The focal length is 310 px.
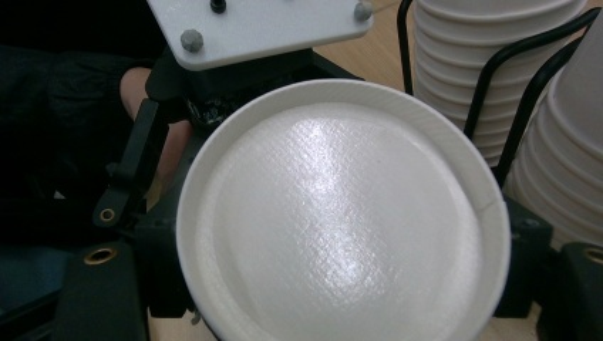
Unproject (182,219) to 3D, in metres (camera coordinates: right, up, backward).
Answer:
(-0.026, -0.011, -0.068)

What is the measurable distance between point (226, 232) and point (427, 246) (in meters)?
0.04

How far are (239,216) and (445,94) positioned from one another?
18.3cm

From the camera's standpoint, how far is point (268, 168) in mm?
75

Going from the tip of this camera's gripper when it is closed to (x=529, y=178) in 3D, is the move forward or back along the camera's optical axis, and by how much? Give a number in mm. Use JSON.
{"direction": "forward", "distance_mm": 49}

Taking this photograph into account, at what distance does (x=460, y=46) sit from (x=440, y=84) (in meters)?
0.03

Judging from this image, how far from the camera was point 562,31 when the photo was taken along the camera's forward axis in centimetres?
15.4

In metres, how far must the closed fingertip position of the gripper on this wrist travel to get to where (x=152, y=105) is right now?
0.08

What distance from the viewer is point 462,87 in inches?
7.53

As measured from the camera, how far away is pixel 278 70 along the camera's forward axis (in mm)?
116

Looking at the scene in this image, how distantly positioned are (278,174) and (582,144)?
128 mm

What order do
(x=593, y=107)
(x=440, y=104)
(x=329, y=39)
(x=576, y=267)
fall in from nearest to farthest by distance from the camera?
(x=576, y=267) < (x=329, y=39) < (x=593, y=107) < (x=440, y=104)

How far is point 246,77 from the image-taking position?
11.4 cm

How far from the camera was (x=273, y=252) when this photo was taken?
6.8cm

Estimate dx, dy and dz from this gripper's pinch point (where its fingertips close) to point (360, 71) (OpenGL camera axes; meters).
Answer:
(0.064, 0.129, -0.261)

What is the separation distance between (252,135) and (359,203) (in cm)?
3.1

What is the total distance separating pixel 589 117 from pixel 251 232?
0.450 ft

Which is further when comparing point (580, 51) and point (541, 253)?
point (580, 51)

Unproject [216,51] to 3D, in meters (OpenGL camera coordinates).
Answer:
(-0.023, 0.033, -0.085)

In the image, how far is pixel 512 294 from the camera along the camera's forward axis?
7.3cm

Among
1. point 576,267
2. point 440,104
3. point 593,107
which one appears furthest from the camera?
point 440,104

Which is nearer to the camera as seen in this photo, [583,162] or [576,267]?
[576,267]

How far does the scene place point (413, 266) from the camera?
0.220 feet

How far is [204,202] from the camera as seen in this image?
72mm

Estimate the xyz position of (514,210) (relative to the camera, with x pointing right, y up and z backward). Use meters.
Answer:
(0.052, -0.010, -0.075)

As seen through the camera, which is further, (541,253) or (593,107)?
(593,107)

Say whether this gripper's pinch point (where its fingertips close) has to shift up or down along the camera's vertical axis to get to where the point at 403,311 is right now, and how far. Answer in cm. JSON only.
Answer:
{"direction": "down", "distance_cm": 2.1}
